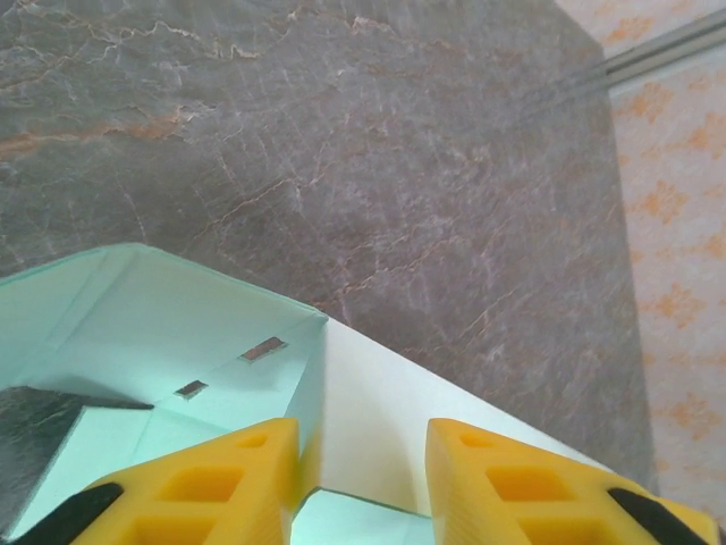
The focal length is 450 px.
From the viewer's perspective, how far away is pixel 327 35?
25.4 centimetres

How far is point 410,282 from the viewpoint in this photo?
27.8cm

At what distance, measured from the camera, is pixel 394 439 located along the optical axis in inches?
3.88

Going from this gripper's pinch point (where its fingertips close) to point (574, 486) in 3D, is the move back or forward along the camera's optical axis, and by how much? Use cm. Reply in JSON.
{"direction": "back", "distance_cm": 3.0}

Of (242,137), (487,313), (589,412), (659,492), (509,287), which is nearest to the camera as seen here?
(242,137)

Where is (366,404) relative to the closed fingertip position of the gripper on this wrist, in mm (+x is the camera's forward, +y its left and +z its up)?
(8, -1, 5)

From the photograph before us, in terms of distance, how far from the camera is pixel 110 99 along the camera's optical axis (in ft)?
0.563

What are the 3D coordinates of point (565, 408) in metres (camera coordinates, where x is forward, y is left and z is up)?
(0.404, -0.189, -0.122)

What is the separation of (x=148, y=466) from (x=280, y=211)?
16.2 cm

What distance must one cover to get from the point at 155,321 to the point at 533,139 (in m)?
0.403

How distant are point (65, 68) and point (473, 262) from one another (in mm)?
264

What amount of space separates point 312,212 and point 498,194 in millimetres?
194

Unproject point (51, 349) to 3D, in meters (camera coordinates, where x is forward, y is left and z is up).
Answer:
(0.122, 0.085, -0.021)

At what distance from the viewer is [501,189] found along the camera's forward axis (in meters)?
0.370

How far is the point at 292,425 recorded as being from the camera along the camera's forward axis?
8.6 cm

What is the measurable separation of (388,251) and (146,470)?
0.692ft

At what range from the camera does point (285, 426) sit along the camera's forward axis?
0.278 ft

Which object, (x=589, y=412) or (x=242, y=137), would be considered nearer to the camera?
(x=242, y=137)

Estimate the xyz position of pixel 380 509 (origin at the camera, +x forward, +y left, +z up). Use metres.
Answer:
(0.086, -0.004, -0.046)

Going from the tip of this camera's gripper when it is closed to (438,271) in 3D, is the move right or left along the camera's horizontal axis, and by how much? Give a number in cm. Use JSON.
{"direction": "right", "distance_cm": 5.3}

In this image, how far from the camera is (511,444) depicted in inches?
3.03

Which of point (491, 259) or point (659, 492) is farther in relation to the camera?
point (659, 492)

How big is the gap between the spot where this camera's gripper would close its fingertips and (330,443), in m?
0.010

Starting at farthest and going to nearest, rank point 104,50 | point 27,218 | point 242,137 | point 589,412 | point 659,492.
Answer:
point 659,492
point 589,412
point 242,137
point 104,50
point 27,218

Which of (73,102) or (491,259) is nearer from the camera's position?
(73,102)

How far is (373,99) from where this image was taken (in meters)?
0.275
